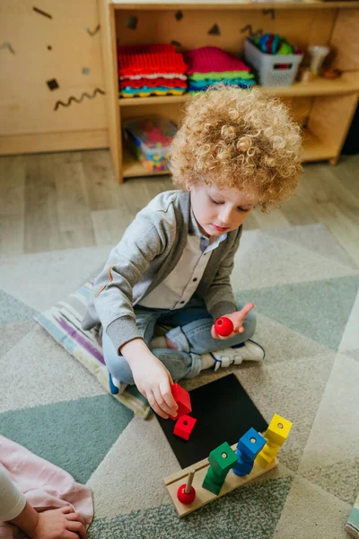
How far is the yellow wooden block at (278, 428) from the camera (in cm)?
76.5
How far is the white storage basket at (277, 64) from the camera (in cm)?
161.6
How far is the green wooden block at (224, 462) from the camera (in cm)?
71.5
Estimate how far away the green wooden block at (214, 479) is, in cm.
79.4
